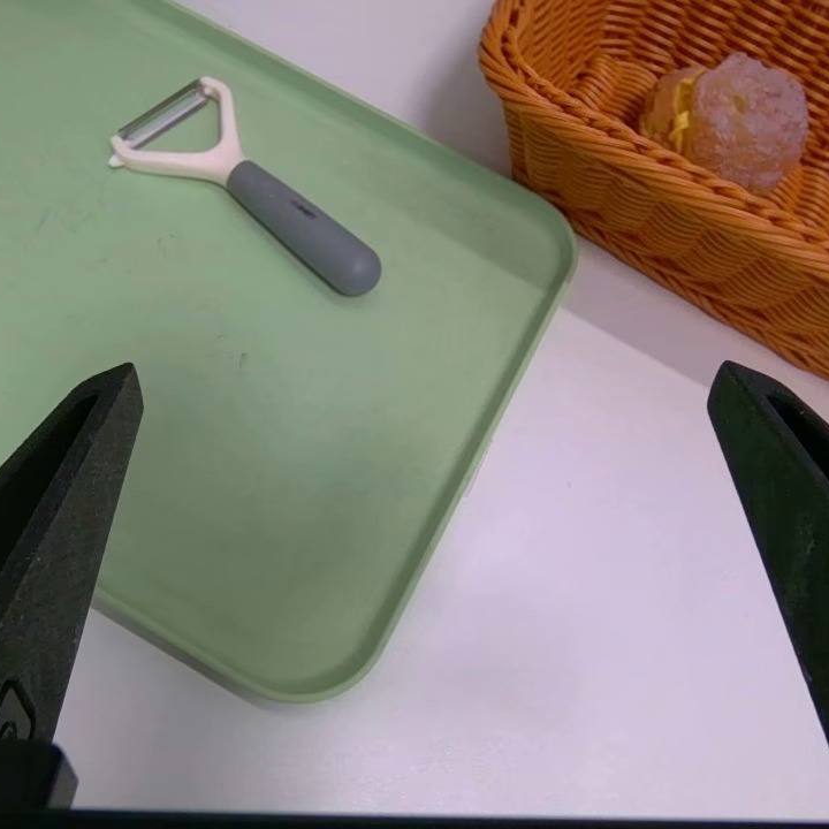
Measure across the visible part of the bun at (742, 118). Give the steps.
Real span ~ 7.6 cm
Opposite edges: (659, 80), (805, 148)
Apparent span = sqrt((805 - 659)**2 + (148 - 80)**2) = 161 px
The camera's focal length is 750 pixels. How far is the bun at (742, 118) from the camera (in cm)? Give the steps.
Depth = focal length * real span / apparent span = 750 * 7.6 / 161 = 35.4 cm
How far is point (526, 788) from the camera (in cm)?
27.0
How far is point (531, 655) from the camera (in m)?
0.290
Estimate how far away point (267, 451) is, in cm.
30.6
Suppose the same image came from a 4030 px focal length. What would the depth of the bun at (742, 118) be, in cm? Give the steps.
Depth = focal length * real span / apparent span = 4030 * 7.6 / 161 = 190.2 cm
